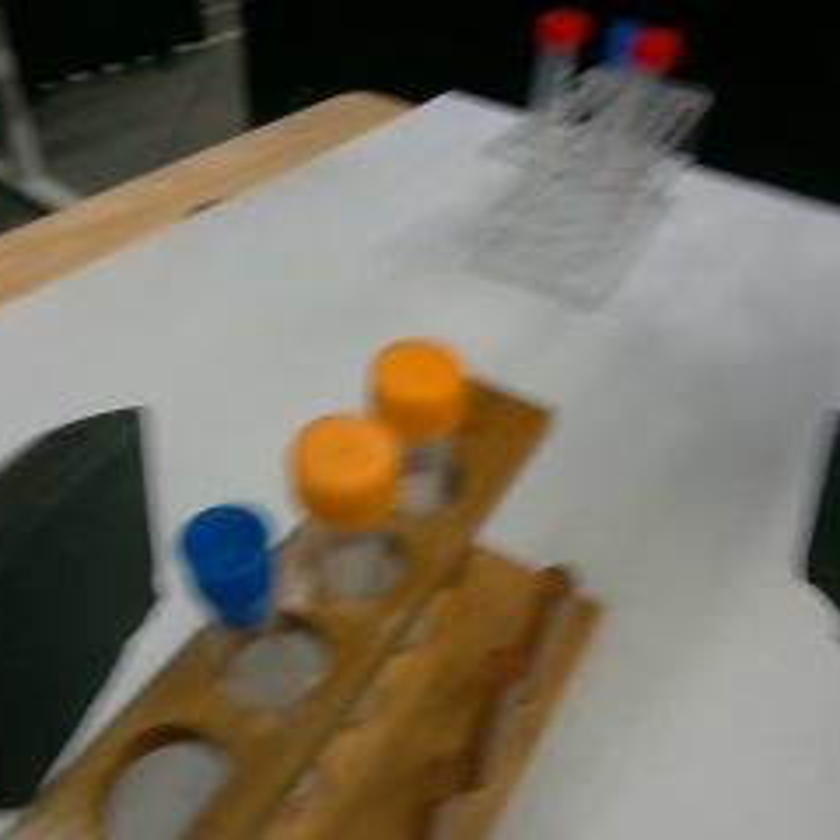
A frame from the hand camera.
Input: How big is the blue cap located at column 225, row 533 along its longest side?
Output: The actual length of the blue cap located at column 225, row 533 is close to 2 cm.
Input: closer one? the wooden tube rack located at column 369, row 768 / the blue cap located at column 225, row 533
Output: Of the wooden tube rack located at column 369, row 768 and the blue cap located at column 225, row 533, the one in front from the camera's view is the blue cap.
Input: How wide is the orange cap located at column 344, row 449 where the fingers would close on it?
Output: The real width of the orange cap located at column 344, row 449 is roughly 2 cm.
